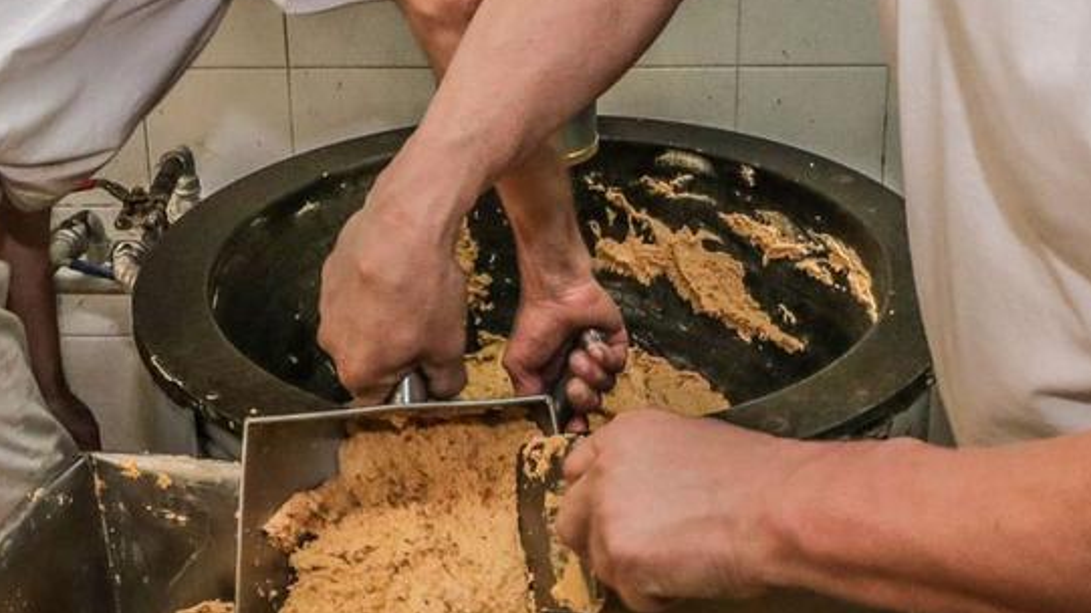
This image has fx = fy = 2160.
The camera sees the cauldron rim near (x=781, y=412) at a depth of 1.640 meters.
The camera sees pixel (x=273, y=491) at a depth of 1.334 meters.
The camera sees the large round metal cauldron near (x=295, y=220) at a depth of 1.986 meters.
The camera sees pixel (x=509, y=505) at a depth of 1.316 meters.
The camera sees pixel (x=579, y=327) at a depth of 1.571 meters.
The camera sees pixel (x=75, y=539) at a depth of 1.460 meters.
